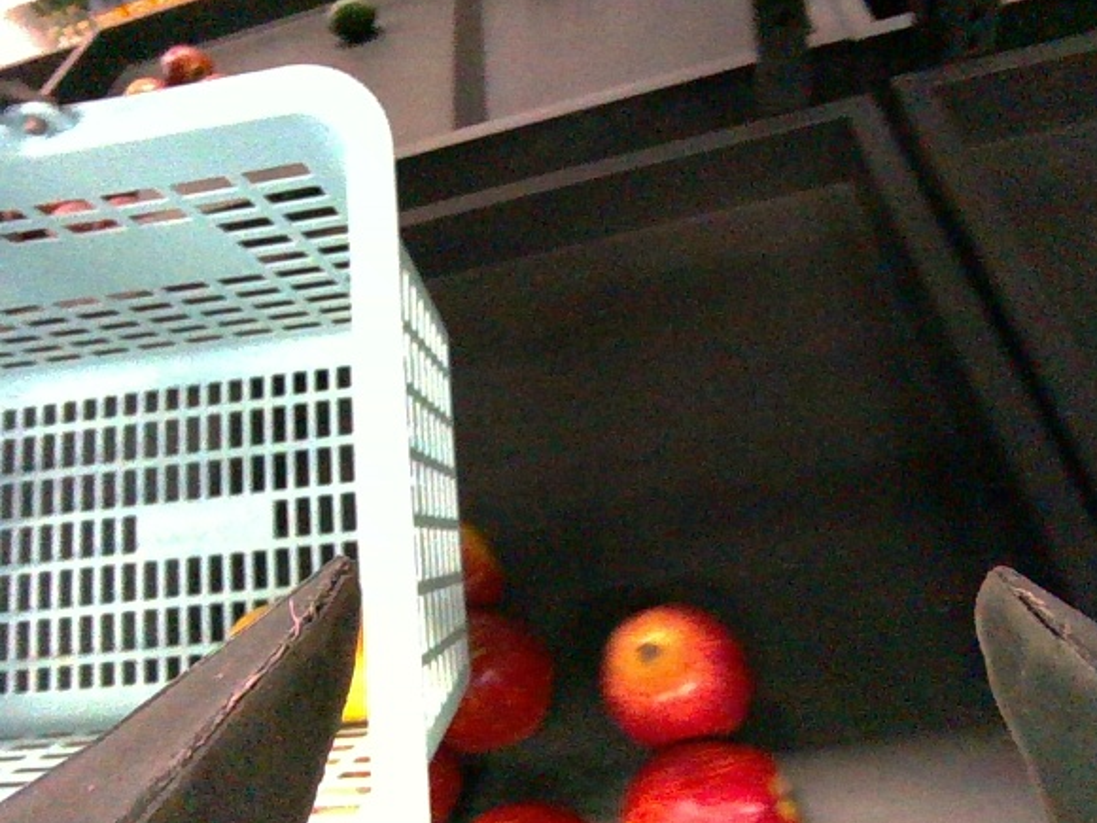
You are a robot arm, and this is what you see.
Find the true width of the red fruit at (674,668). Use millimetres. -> Around 80 mm.
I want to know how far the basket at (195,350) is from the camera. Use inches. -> Around 17.9 in.
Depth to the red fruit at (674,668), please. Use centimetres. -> Around 39.6 cm.
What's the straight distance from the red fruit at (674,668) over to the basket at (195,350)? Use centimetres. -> Around 33.9 cm.
